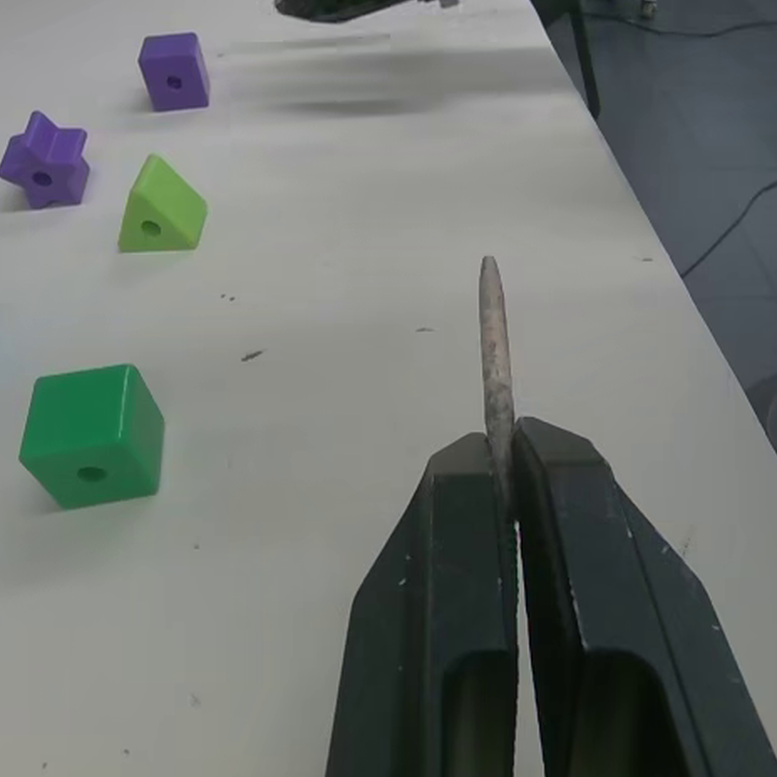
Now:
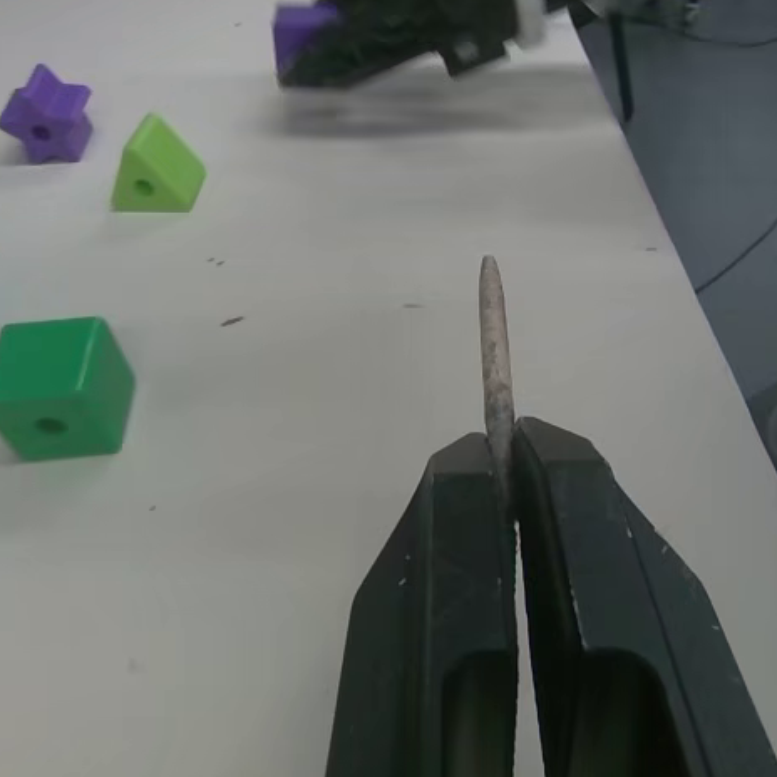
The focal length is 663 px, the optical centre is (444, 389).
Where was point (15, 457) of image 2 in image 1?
[57, 506]
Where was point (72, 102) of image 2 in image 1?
[71, 147]
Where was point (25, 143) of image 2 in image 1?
[27, 189]
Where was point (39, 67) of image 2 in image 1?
[35, 114]
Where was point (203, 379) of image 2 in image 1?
[231, 416]
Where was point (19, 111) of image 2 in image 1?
[18, 159]
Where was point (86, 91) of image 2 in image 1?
[82, 134]
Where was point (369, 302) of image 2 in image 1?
[384, 329]
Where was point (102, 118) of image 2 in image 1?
[99, 158]
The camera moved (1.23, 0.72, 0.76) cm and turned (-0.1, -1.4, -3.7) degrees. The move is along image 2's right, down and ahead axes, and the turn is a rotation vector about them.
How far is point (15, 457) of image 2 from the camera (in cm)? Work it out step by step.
Match in image 1: (57, 506)
Lens distortion: small
Corrected for the turn = (57, 506) rotated by (0.1, 1.4, 3.7) degrees = (72, 479)
Parallax in x = 72 - 15 = 57 px
Pixels from centre = 72 - 444 = -372 px
Depth = (focal length * move right - pixels from centre * move ahead) / parallax = (663 * 1.23 - (-372) * 0.76) / 57 = (815.49 - (-282.72)) / 57 = 1098.21 / 57 = 19.3 cm
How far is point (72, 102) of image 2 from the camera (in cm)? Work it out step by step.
Match in image 1: (71, 147)
Lens distortion: small
Corrected for the turn = (71, 147) rotated by (0.1, 1.4, 3.7) degrees = (108, 126)
Parallax in x = 108 - 72 = 36 px
Pixels from centre = 108 - 444 = -336 px
Depth = (focal length * move right - pixels from centre * move ahead) / parallax = (663 * 1.23 - (-336) * 0.76) / 36 = (815.49 - (-255.36)) / 36 = 1070.85 / 36 = 29.7 cm
